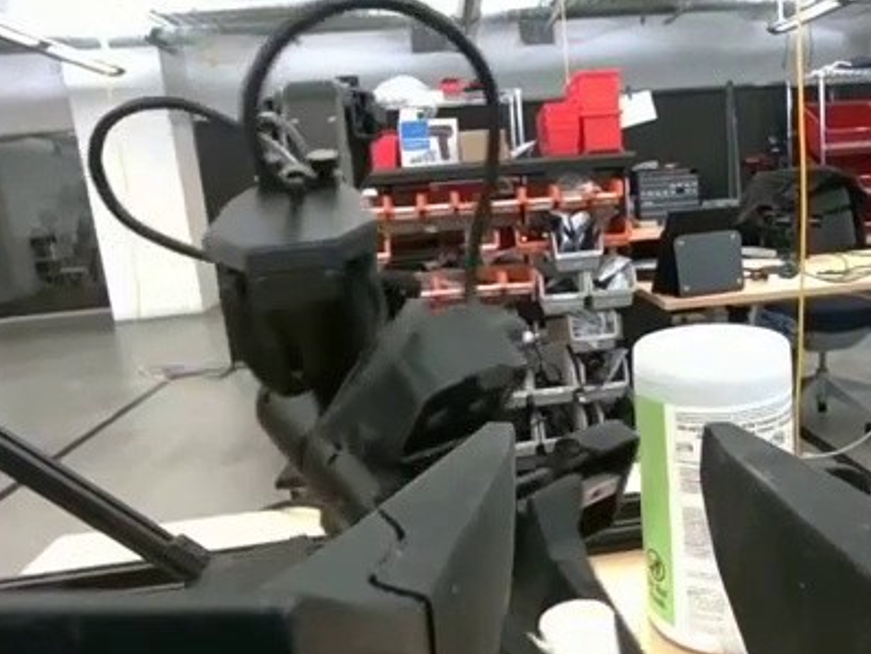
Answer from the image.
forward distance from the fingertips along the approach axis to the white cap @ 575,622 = 8 centimetres.
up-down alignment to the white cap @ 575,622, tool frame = Down by 11 centimetres.
